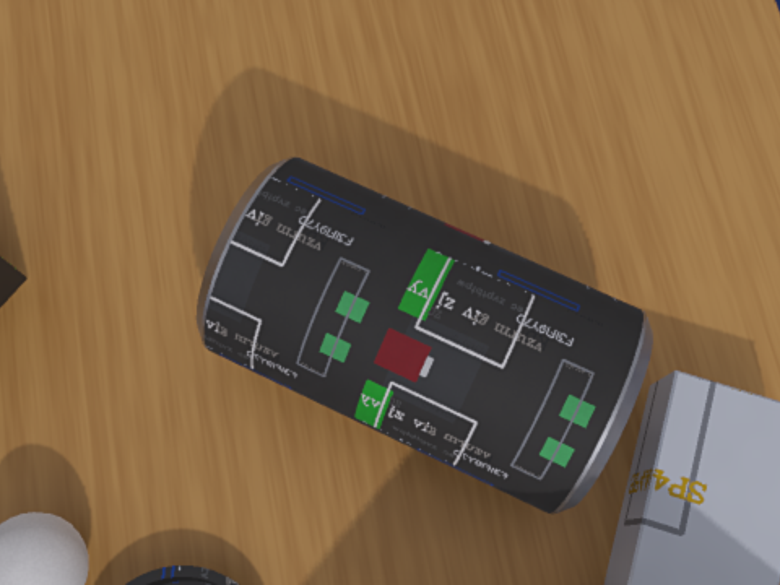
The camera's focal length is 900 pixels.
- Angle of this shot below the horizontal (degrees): 74
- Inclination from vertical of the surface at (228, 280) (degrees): 60
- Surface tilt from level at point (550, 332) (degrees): 12
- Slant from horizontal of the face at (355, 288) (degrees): 8
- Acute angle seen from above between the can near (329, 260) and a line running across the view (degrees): 25
